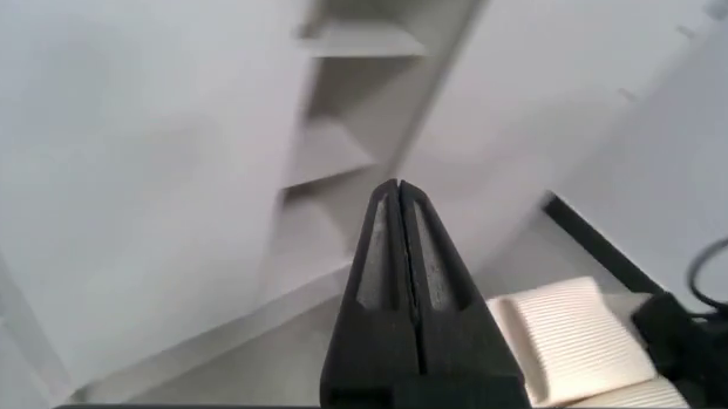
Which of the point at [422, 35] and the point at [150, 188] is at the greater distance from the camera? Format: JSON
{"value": "point at [422, 35]"}

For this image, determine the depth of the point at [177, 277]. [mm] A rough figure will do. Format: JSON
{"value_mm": 415}

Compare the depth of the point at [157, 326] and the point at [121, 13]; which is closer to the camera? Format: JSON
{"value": "point at [121, 13]"}

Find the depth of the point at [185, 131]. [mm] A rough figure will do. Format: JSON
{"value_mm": 319}

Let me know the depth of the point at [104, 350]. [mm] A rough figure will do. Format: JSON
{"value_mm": 404}

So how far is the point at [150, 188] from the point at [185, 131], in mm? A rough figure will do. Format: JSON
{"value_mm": 59}

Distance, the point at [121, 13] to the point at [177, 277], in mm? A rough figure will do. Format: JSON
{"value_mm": 271}

